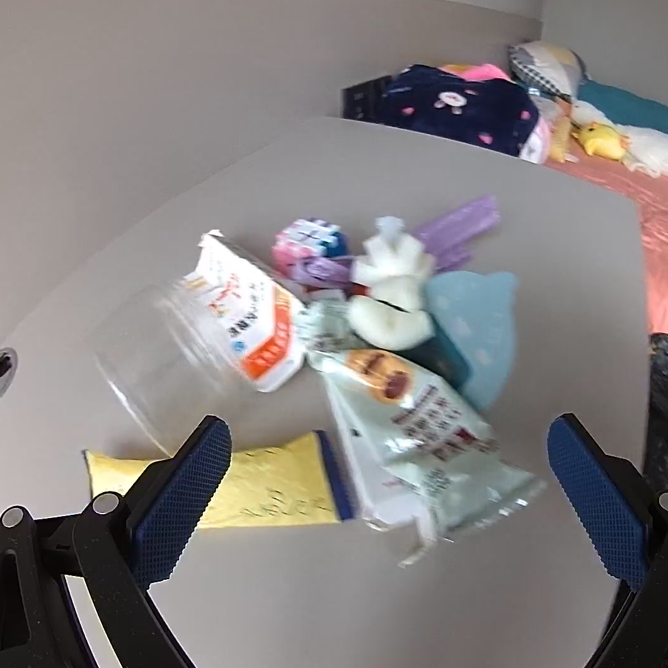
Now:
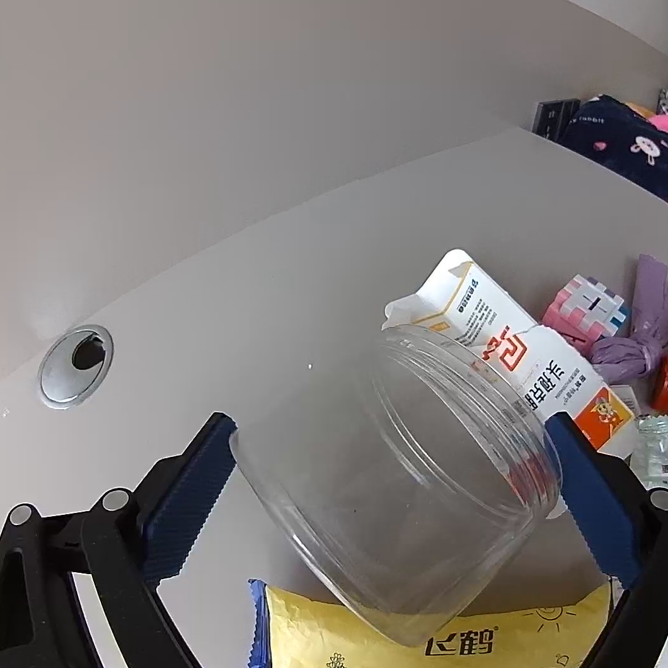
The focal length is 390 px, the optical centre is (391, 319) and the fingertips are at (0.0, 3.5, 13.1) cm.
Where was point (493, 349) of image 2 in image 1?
[228, 288]
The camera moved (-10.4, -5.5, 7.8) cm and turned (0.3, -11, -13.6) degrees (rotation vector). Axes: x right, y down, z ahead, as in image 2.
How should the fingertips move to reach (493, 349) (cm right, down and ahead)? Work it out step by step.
Same point in image 1: (228, 288)
Lens distortion: too large to triangulate
Depth by eye: about 18.6 cm
Right of the camera = (x - centre x) * depth / focal length = (493 - 391) * 18.6 / 390 = 4.9 cm
Down from the camera = (y - centre y) * depth / focal length = (349 - 319) * 18.6 / 390 = 1.4 cm
Offset = (right, down, depth) - fingertips = (4.9, 1.4, 18.6) - (0.0, 3.5, 13.1) = (4.9, -2.1, 5.5) cm
Between the fingers? no
